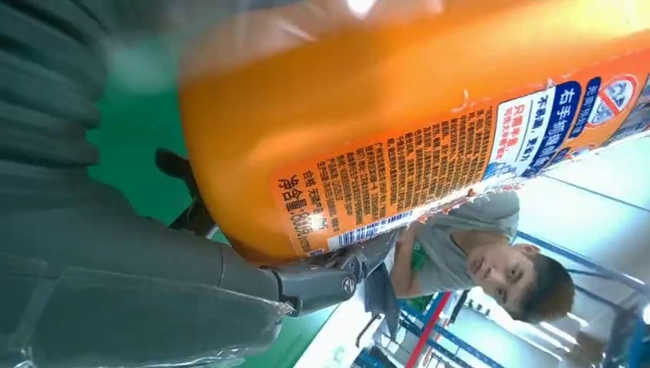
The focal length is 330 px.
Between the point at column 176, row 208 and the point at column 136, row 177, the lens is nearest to the point at column 136, row 177.
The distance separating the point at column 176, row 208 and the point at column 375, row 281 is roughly seven hundred twenty millimetres.
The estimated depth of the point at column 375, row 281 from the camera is nine hundred twenty-one millimetres.
